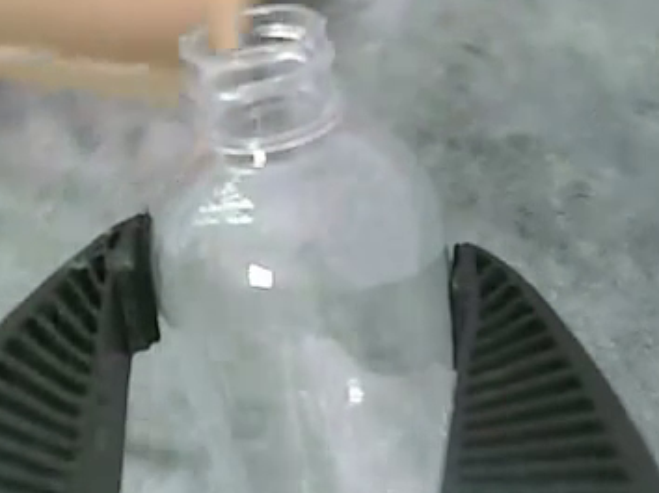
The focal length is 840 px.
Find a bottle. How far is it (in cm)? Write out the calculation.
Location: (302, 279)
Edges: (159, 287), (447, 287)
Span in pixels = 447 − 159 = 288 px
Actual span ≈ 4.4 cm
Distance = focal length × actual span / span in pixels = 840 × 4.4 / 288 = 12.8 cm
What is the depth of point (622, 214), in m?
0.23
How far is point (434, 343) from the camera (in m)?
0.13
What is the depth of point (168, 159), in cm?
23.1
